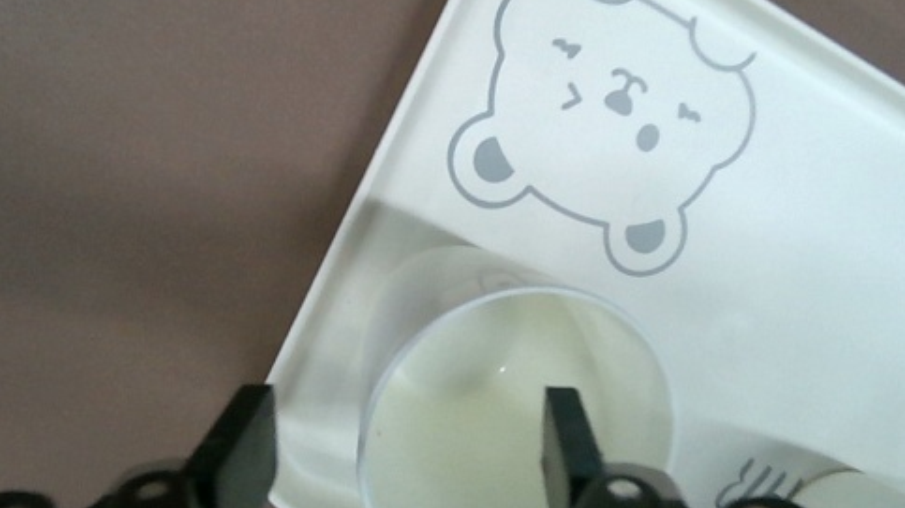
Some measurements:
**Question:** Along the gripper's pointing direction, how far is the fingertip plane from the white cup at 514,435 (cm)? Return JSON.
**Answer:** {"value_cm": 6.3}

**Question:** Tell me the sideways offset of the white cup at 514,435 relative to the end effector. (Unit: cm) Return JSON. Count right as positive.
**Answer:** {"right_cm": 2.9}

